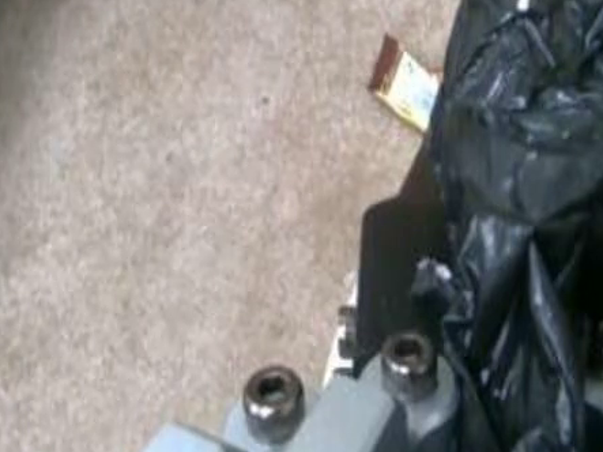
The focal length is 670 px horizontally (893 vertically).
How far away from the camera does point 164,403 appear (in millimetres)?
501

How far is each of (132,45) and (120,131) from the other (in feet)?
0.263

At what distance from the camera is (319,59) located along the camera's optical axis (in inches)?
23.56

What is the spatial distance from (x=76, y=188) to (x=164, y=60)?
0.394ft

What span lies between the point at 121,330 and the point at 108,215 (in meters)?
0.087

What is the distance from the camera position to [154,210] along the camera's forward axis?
1.890 feet

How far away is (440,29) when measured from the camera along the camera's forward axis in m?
0.575

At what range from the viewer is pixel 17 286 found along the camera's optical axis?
0.582 m

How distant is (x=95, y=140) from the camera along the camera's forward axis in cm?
62.7

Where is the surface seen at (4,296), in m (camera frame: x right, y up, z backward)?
(-0.241, -0.043, -0.581)

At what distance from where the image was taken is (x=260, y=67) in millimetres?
612

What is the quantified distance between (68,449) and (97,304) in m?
0.088

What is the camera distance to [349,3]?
0.617m

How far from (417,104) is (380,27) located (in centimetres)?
9.0

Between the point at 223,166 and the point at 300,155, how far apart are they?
66mm

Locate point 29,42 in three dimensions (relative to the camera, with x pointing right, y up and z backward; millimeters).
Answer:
(-273, 140, -709)

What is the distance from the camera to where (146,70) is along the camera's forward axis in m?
0.648

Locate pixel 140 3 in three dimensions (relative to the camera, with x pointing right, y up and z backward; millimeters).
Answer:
(-159, 168, -690)
